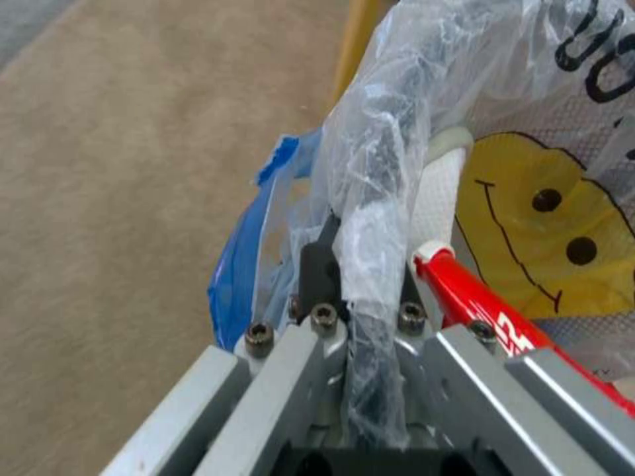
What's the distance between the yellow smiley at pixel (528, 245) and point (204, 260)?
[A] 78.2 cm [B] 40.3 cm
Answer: B
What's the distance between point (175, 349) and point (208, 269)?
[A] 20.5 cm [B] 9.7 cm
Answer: B
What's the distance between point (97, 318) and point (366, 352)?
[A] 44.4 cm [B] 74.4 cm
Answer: A
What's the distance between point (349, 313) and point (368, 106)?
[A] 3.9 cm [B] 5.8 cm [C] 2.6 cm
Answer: B
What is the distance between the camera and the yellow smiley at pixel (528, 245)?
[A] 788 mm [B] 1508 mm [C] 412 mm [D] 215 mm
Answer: D
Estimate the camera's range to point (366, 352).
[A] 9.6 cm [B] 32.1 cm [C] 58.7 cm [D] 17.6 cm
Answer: A
